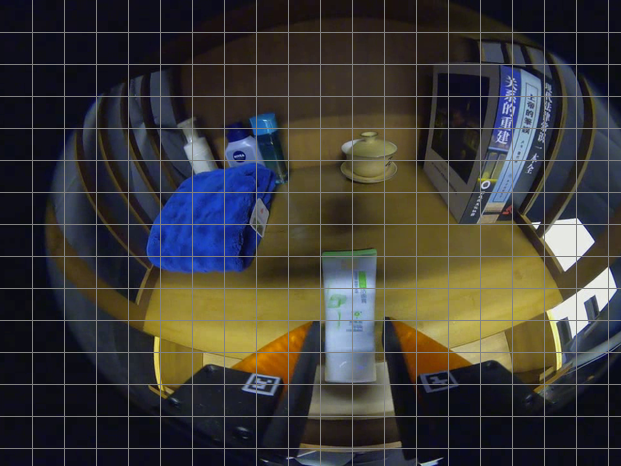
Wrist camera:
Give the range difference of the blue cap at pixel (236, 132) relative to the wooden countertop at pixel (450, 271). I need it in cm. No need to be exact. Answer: approximately 14 centimetres
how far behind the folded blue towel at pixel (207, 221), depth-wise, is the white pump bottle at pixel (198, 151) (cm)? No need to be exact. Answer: approximately 10 centimetres
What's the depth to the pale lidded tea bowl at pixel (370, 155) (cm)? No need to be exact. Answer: approximately 29 centimetres
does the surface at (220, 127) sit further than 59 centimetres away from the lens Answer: no
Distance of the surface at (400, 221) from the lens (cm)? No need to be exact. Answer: approximately 25 centimetres
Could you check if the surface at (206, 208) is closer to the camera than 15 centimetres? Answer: no
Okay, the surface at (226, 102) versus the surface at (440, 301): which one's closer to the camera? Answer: the surface at (440, 301)
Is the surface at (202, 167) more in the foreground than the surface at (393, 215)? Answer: no
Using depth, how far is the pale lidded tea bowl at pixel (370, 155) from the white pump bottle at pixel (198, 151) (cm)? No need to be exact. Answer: approximately 32 centimetres
